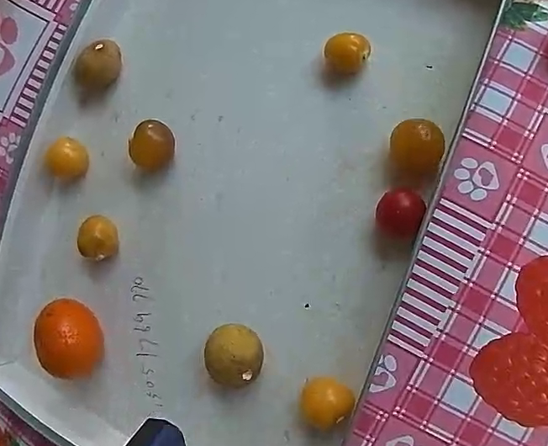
The point at x=79, y=149 is further than the point at x=544, y=151 by how much?
A) 6.8 cm
B) 26.8 cm
C) 13.5 cm
Answer: A
So how far away from us is the point at x=403, y=140 in this picture?
A) 31.7 cm
B) 20.9 cm
C) 47.9 cm
Answer: B
Tell me the distance from the viewpoint to the point at x=124, y=282.
A) 5.5 cm
B) 15.5 cm
C) 26.1 cm
D) 9.2 cm
Answer: C
